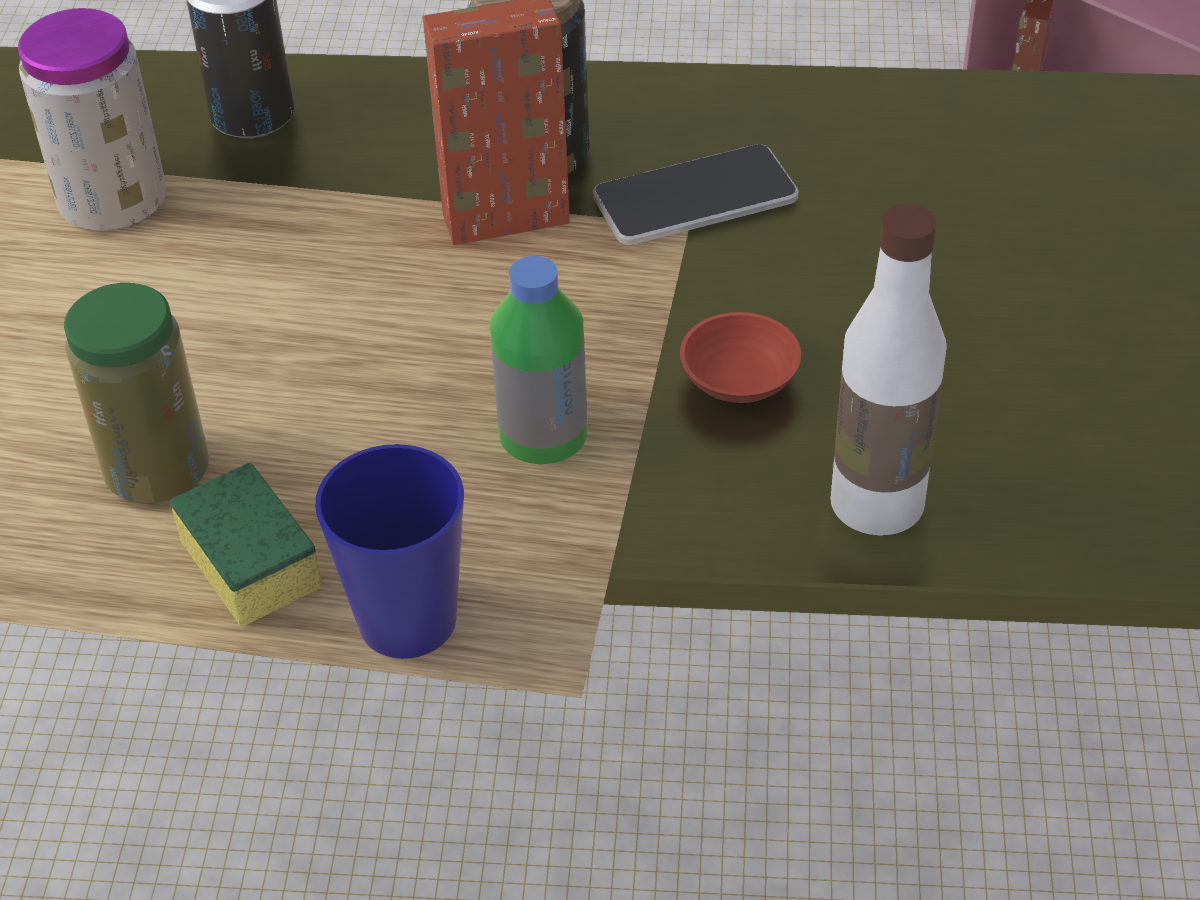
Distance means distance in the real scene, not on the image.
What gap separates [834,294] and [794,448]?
15.5 centimetres

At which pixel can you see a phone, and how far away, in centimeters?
(694, 194), 149.3 centimeters

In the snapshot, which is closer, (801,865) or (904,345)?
(904,345)

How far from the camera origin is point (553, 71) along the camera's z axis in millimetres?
1385

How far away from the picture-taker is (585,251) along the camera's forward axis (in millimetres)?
1464

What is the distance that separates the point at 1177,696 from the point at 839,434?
1.180 metres

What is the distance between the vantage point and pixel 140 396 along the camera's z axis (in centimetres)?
122.7

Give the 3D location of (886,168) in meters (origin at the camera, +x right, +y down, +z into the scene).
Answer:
(0.217, -0.213, 1.523)

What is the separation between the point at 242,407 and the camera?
136.0 cm

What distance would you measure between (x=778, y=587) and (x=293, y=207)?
0.505 metres

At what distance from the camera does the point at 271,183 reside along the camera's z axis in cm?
152.8

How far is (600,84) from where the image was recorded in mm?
1605

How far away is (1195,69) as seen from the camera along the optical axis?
9.503ft

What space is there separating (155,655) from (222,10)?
3.459 ft

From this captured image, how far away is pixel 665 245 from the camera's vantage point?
4.811 ft

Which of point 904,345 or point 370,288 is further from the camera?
point 370,288

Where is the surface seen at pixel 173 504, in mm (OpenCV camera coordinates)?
(-264, 34, 1246)
